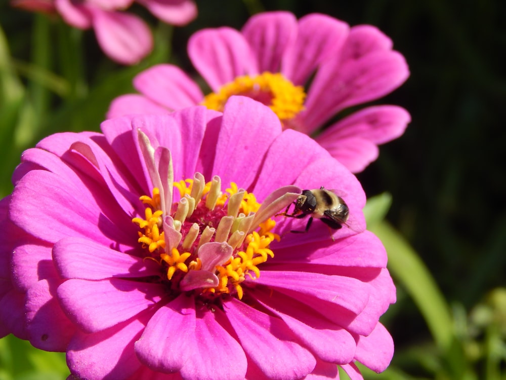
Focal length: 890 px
Question: At what distance from the camera does the bee appear (centimeters)? Format: JSON
Answer: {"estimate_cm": 14.7}

Question: From the camera, how far is the curved pink petal at pixel (67, 212) (centimeters)? Format: JSON
Answer: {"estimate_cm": 13.8}

Question: Which is nearer to us in this shot, the spot at (255, 141) or the pink flower at pixel (288, 80)? Format: JSON
Answer: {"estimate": "spot at (255, 141)"}

Question: Please identify which of the spot at (369, 240) and the spot at (428, 227) is nearest the camera. Format: JSON
Answer: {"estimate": "spot at (369, 240)"}

